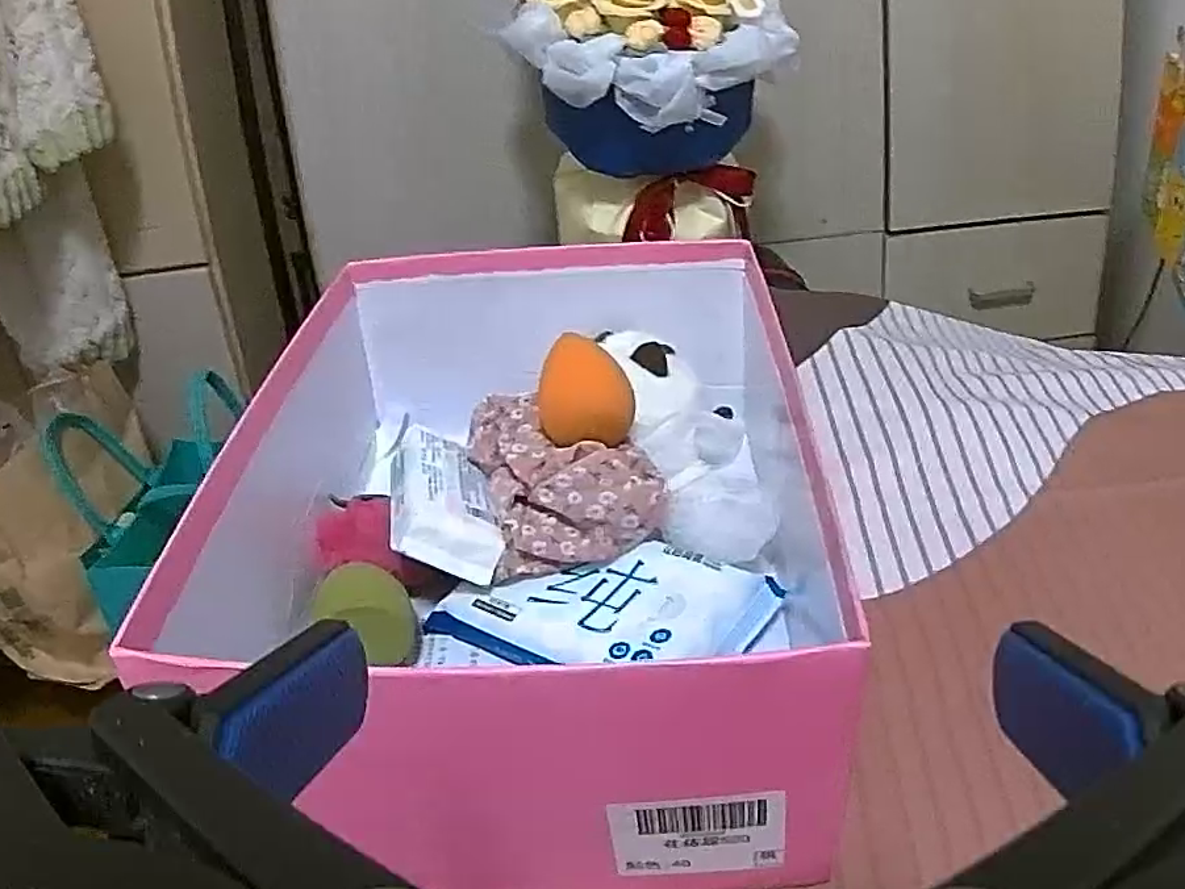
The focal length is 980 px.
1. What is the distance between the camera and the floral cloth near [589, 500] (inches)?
Roughly 14.7 inches.
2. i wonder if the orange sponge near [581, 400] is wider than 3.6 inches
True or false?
False
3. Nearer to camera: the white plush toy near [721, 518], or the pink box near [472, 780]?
the pink box
